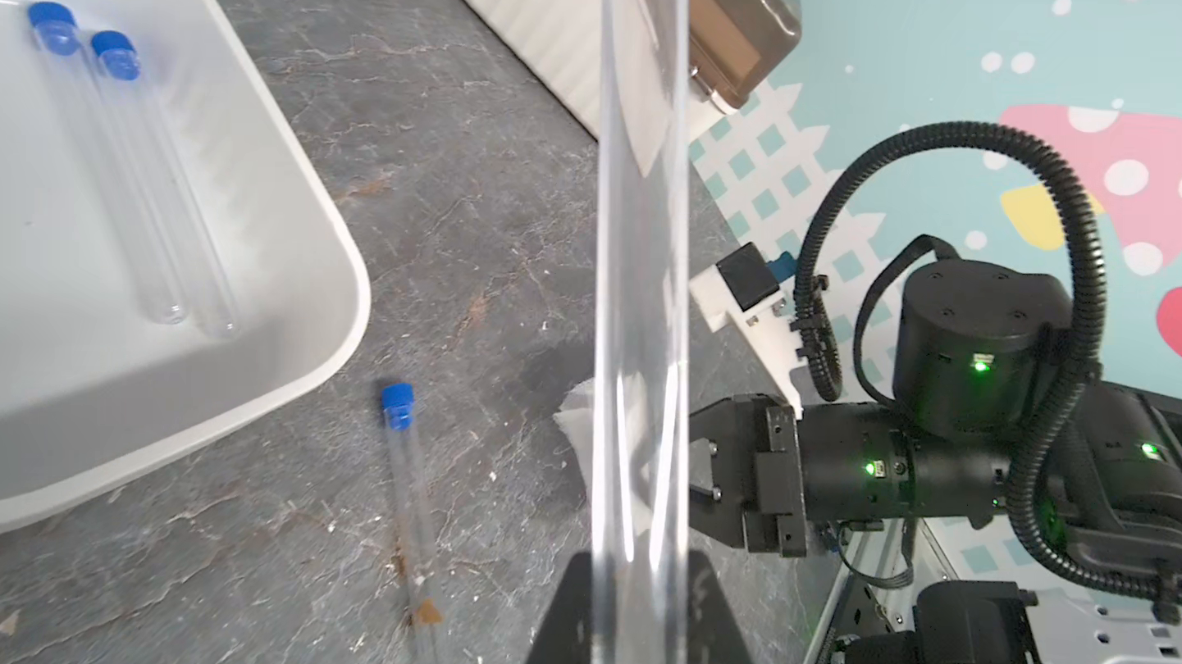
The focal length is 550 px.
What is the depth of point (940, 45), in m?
0.595
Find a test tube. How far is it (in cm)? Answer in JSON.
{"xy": [59, 45], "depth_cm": 26.0}
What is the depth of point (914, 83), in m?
0.614
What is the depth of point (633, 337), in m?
0.083
